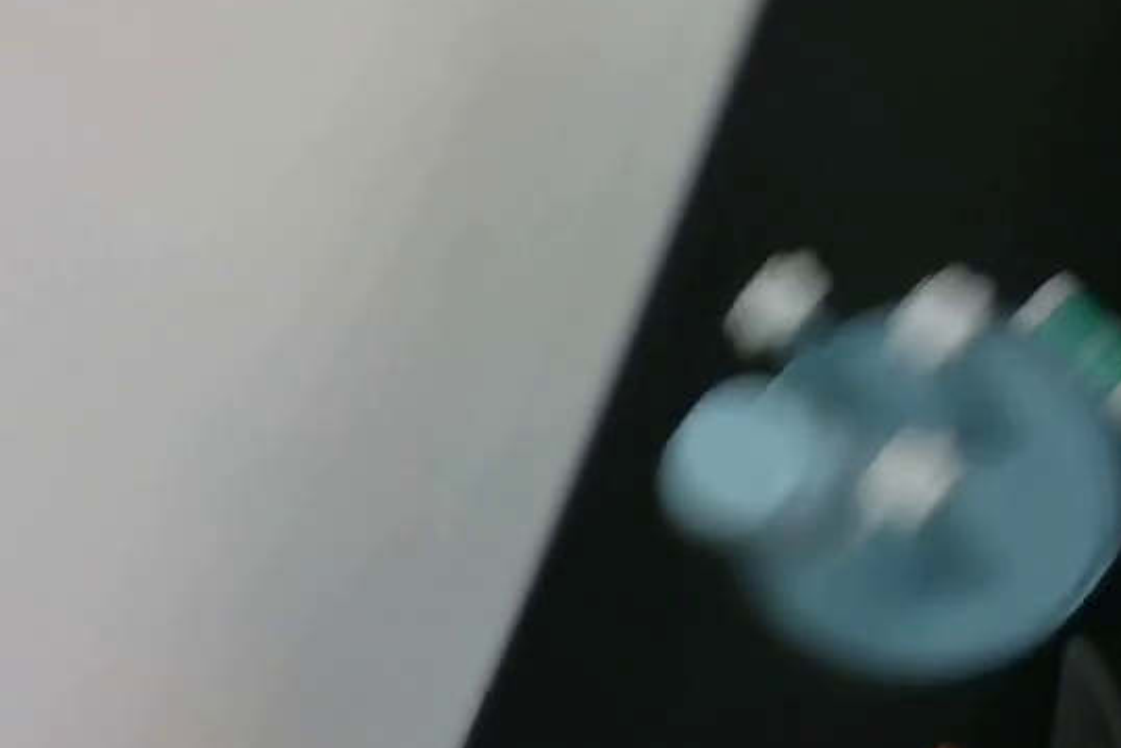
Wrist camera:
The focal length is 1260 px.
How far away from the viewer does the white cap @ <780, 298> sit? about 29.6 in
